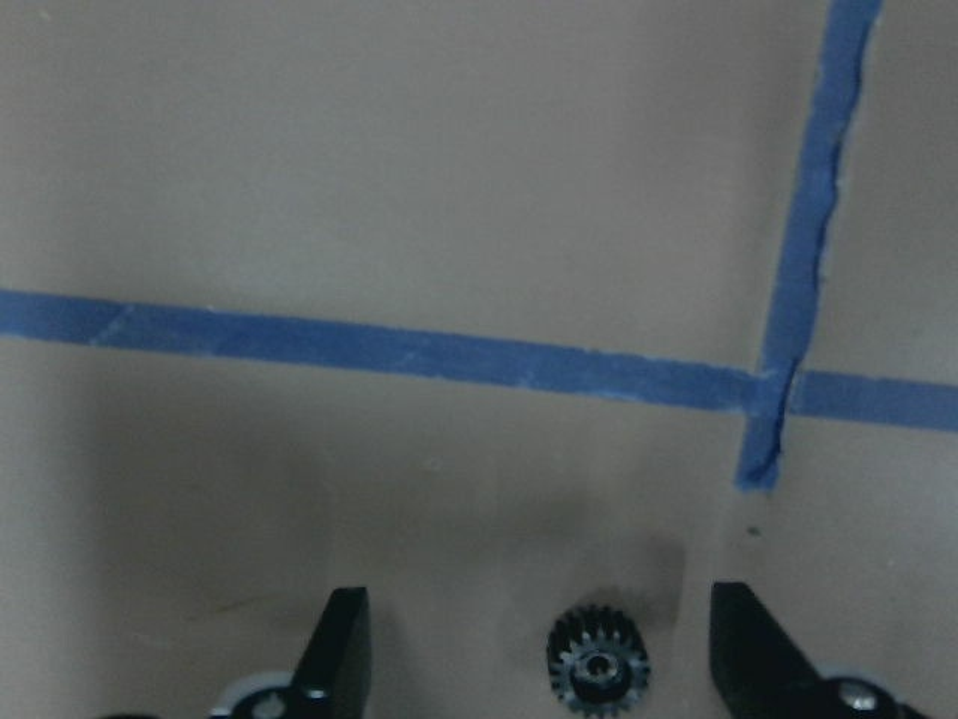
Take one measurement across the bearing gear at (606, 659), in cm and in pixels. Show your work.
Actual size ≈ 2.2 cm
Edges: (548, 669), (645, 653)
Apparent size = √((645 − 548)² + (669 − 653)²) = 98 px
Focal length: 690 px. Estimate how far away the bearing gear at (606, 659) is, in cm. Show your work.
Distance = focal length × actual size / apparent size = 690 × 2.2 / 98 = 15.5 cm
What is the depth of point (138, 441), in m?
0.14
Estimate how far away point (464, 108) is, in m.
0.13
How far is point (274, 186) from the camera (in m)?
0.13
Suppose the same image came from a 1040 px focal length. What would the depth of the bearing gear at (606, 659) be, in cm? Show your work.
Distance = focal length × actual size / apparent size = 1040 × 2.2 / 98 = 23.3 cm
